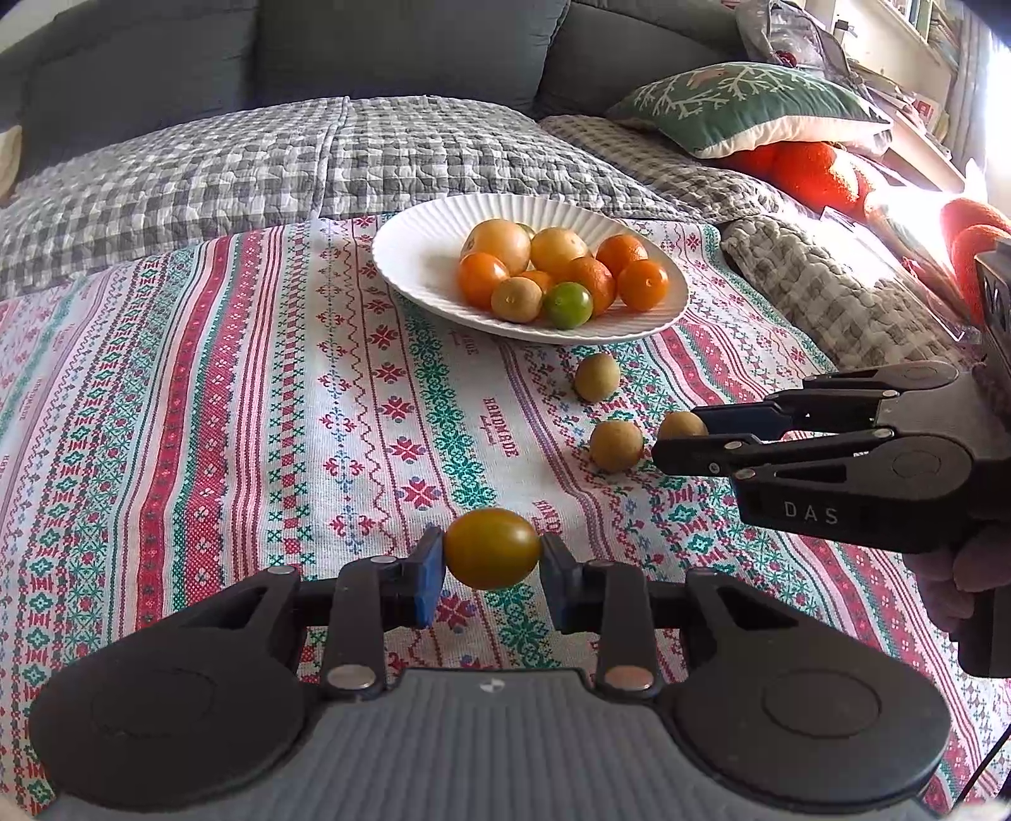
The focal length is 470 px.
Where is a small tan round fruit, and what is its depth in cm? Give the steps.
Location: (598, 374)
Opposite edges: (575, 388), (619, 366)
Apparent size = √((619 - 575)² + (388 - 366)²) = 49 px
Actual size ≈ 2.8 cm
Depth = focal length · actual size / apparent size = 470 · 2.8 / 49 = 26.9 cm
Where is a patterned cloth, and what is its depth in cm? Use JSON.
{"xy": [215, 412], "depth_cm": 21.2}
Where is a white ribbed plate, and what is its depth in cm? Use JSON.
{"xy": [416, 249], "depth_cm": 30.4}
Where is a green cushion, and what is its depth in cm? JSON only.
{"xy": [721, 109], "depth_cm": 45.7}
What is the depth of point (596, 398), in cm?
25.3
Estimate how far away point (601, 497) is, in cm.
20.3
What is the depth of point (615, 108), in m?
0.701
